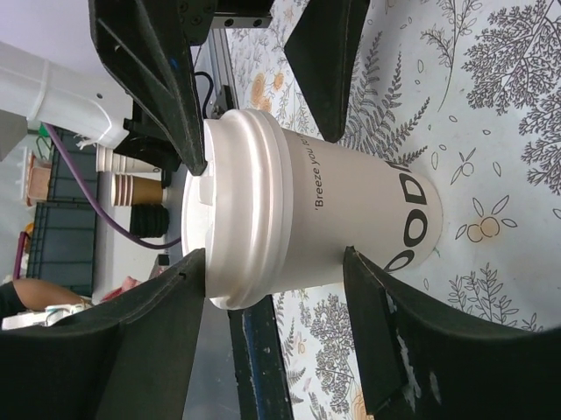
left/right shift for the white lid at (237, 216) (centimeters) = left by 1.4
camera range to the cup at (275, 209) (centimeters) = 12.3
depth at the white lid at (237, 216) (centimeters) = 12.3
